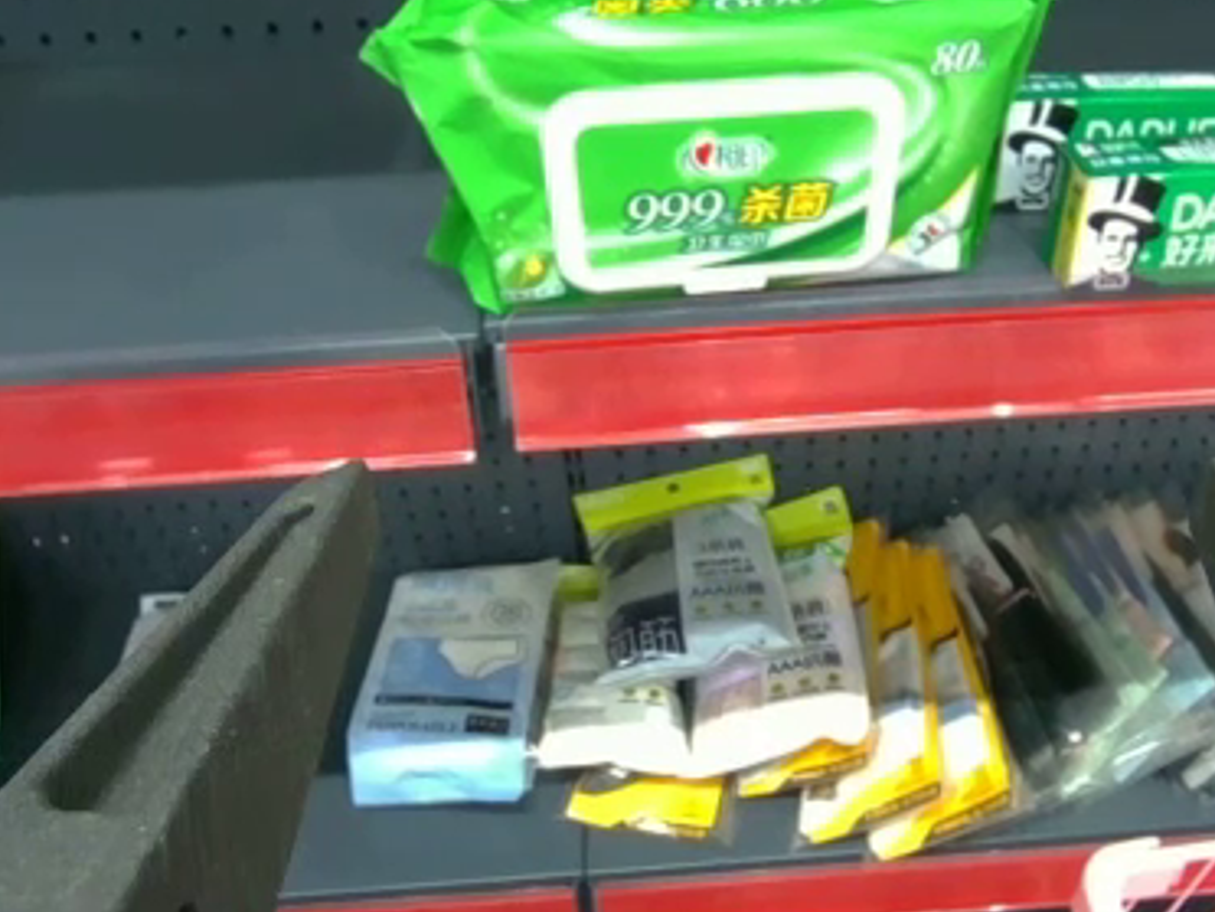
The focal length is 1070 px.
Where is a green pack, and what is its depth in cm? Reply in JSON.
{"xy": [713, 116], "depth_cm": 32.6}
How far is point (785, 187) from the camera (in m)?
0.34
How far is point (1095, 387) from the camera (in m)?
0.39
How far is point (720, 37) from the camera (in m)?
0.32
